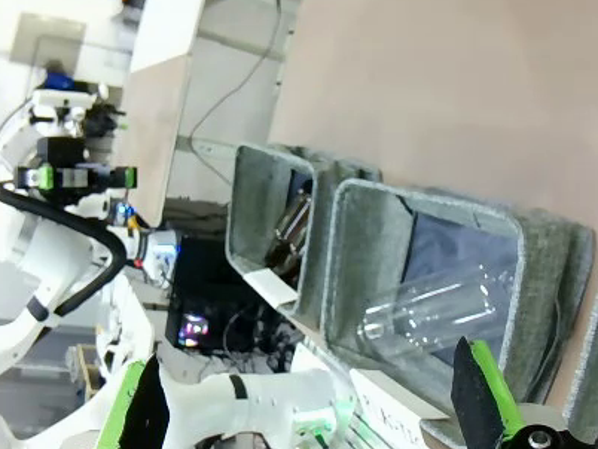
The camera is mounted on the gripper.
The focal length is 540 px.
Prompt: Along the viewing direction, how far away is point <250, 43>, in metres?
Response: About 2.530 m from the camera.

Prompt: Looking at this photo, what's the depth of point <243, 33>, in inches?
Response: Looks like 101.2 in.

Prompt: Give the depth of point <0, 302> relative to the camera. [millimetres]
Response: That's 4655 mm.

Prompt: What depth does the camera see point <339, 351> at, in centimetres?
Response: Depth: 66.5 cm.

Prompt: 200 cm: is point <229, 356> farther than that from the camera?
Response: yes

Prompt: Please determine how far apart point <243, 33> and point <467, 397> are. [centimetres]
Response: 265.3 cm

